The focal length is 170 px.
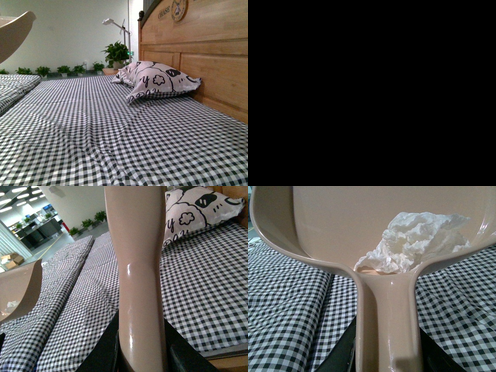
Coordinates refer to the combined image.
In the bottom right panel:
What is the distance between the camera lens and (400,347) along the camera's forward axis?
75mm

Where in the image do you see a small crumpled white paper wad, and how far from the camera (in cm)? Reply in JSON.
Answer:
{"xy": [415, 241], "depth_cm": 13.3}

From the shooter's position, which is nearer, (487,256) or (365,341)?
(365,341)

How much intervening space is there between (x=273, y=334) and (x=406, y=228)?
0.39 meters

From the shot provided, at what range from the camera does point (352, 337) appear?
0.07 meters

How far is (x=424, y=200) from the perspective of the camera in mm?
167

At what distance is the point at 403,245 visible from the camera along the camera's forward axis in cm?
13.6

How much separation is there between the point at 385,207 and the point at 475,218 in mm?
84

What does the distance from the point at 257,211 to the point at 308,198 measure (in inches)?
2.37

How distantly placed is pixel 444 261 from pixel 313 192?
0.563ft

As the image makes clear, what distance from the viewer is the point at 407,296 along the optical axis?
0.279 ft

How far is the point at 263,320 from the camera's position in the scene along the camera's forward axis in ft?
1.43

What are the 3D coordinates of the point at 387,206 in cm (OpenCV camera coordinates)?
(1.5, -7.2, 17.2)

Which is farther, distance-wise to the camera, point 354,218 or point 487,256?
point 487,256

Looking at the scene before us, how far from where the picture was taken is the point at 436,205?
0.16m

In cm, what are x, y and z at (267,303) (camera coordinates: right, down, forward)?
(-32.1, 7.4, 51.1)

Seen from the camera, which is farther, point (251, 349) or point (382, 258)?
point (251, 349)

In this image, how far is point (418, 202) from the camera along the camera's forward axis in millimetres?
167
